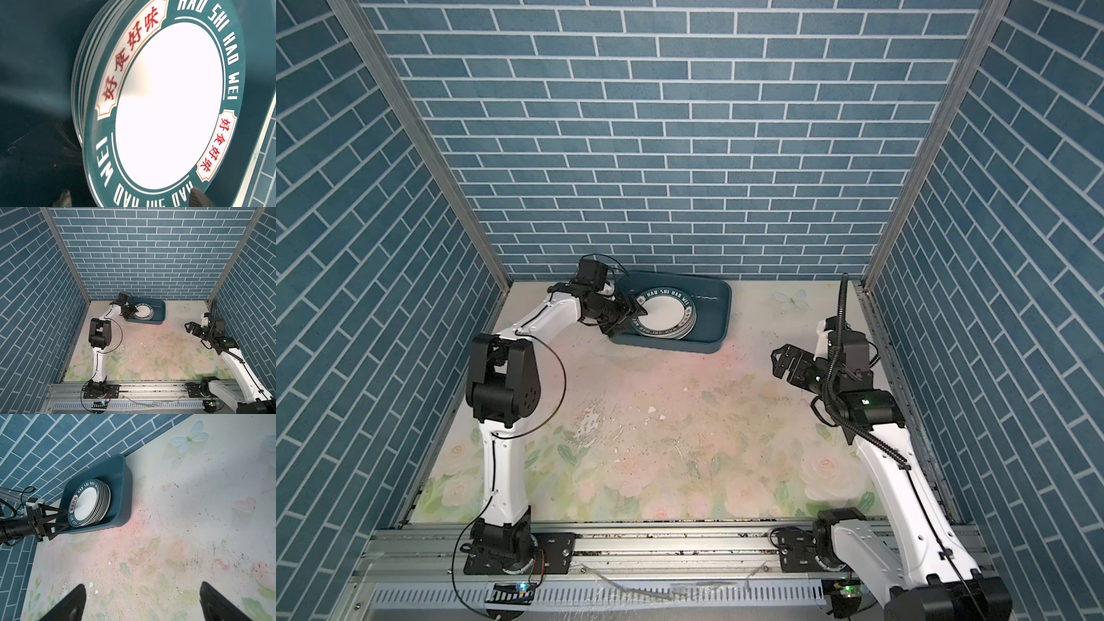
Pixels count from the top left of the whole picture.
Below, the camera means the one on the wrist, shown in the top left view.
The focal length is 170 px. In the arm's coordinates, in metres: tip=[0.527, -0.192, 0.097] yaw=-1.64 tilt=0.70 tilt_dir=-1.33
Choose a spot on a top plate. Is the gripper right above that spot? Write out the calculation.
Top plate: at (169, 102)
Spot straight below the gripper: (109, 178)
Gap right in the picture ≈ 0.068 m
Gap up in the picture ≈ 0.031 m
Picture right, in the arm's axes = (cos(yaw), sin(yaw)) = (cos(-1.64), sin(-1.64)) = (-0.069, -0.998)
Picture up, in the arm's axes = (-sin(yaw), cos(yaw)) = (0.998, -0.069)
Move = gap right * picture right + gap up * picture up = 0.068 * (-0.069, -0.998) + 0.031 * (0.998, -0.069) = (0.026, -0.070) m
Target = tip + move = (0.527, -0.192) + (0.026, -0.070) = (0.553, -0.262) m
Distance to move = sqrt(0.026^2 + (-0.070)^2) = 0.075 m
Lined up (within 0.02 m)? 0.075 >= 0.02, so no
